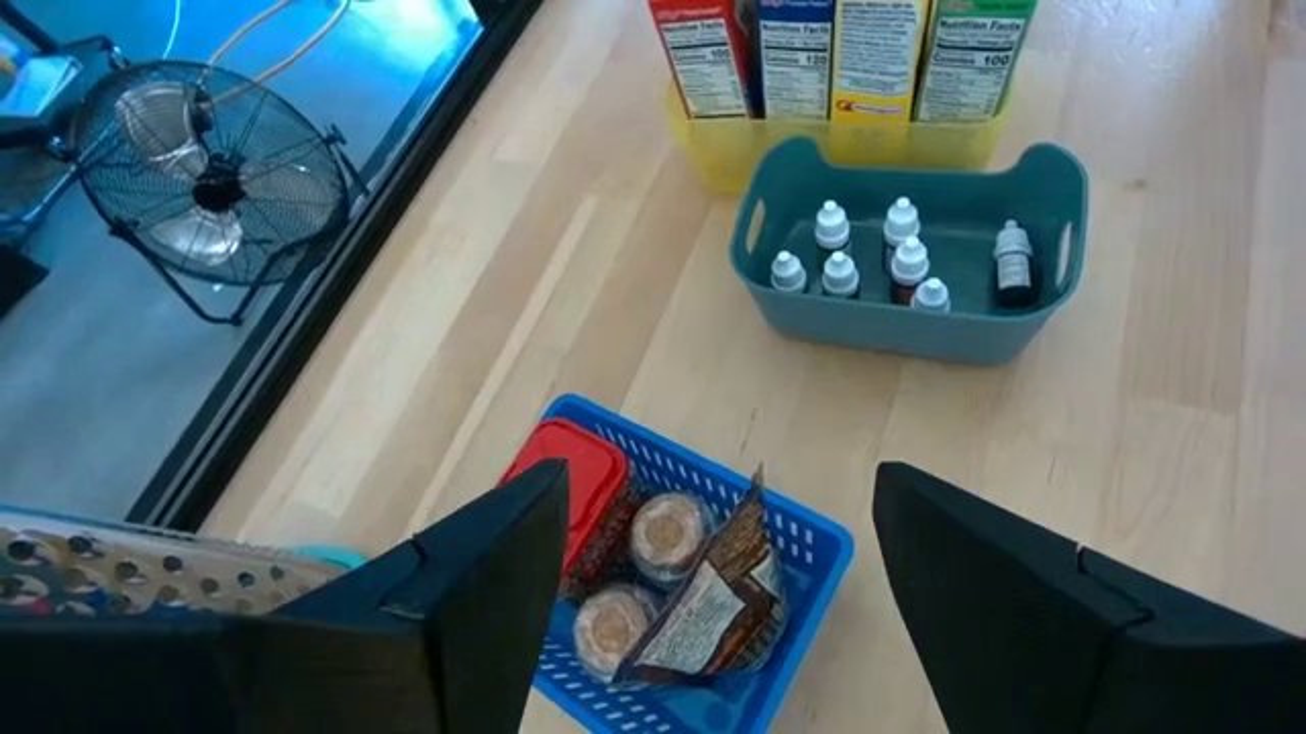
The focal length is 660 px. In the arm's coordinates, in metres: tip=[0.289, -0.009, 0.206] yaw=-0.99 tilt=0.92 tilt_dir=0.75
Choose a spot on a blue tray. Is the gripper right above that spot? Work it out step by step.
Blue tray: at (686, 704)
Spot straight below the gripper: (786, 646)
Offset right in the image ≈ -0.049 m
Offset up in the image ≈ -0.014 m
Image right, in the arm's axes = (cos(yaw), sin(yaw)) = (cos(-0.99), sin(-0.99)) = (0.549, -0.836)
Image up, in the arm's axes = (-sin(yaw), cos(yaw)) = (0.836, 0.549)
Move = offset right × image right + offset up × image up = -0.049 × (0.549, -0.836) + (-0.014) × (0.836, 0.549) = (-0.039, 0.033) m
Goal = tip + move = (0.289, -0.009) + (-0.039, 0.033) = (0.250, 0.024) m
Distance to move = √((-0.039)² + 0.033²) = 0.051 m
Lined up (within 0.02 m)? 0.051 ≥ 0.02, so no
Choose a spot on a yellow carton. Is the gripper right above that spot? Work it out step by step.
Yellow carton: at (868, 39)
Spot straight below the gripper: (786, 646)
Offset right in the image ≈ 0.069 m
Offset up in the image ≈ 0.258 m
Image right, in the arm's axes = (cos(yaw), sin(yaw)) = (cos(-0.99), sin(-0.99)) = (0.549, -0.836)
Image up, in the arm's axes = (-sin(yaw), cos(yaw)) = (0.836, 0.549)
Move = offset right × image right + offset up × image up = 0.069 × (0.549, -0.836) + 0.258 × (0.836, 0.549) = (0.254, 0.084) m
Goal = tip + move = (0.289, -0.009) + (0.254, 0.084) = (0.543, 0.075) m
Distance to move = √(0.254² + 0.084²) = 0.268 m
Lined up (within 0.02 m)? 0.268 ≥ 0.02, so no
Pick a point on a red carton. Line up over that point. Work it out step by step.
Red carton: at (696, 51)
Spot straight below the gripper: (786, 646)
Offset right in the image ≈ -0.014 m
Offset up in the image ≈ 0.295 m
Image right, in the arm's axes = (cos(yaw), sin(yaw)) = (cos(-0.99), sin(-0.99)) = (0.549, -0.836)
Image up, in the arm's axes = (-sin(yaw), cos(yaw)) = (0.836, 0.549)
Move = offset right × image right + offset up × image up = -0.014 × (0.549, -0.836) + 0.295 × (0.836, 0.549) = (0.239, 0.174) m
Goal = tip + move = (0.289, -0.009) + (0.239, 0.174) = (0.528, 0.165) m
Distance to move = √(0.239² + 0.174²) = 0.296 m
Lined up before the move (within 0.02 m)? 0.296 ≥ 0.02, so no
